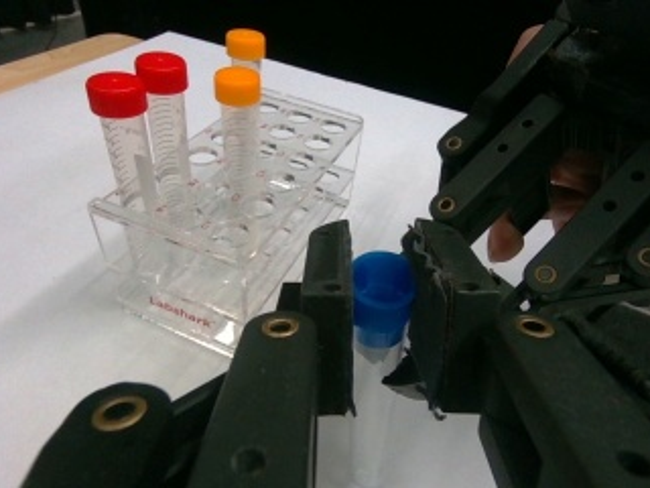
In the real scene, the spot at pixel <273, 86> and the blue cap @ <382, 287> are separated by forty-four centimetres, point to point.
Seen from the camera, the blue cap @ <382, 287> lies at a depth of ten centimetres.
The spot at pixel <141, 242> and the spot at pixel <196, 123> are twenty-three centimetres apart.
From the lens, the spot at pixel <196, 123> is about forty-one centimetres away.
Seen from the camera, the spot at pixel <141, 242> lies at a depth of twenty-one centimetres.
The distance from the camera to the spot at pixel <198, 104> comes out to forty-three centimetres.
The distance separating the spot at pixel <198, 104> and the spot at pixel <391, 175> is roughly twenty centimetres.
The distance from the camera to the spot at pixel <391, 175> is thirty-eight centimetres.
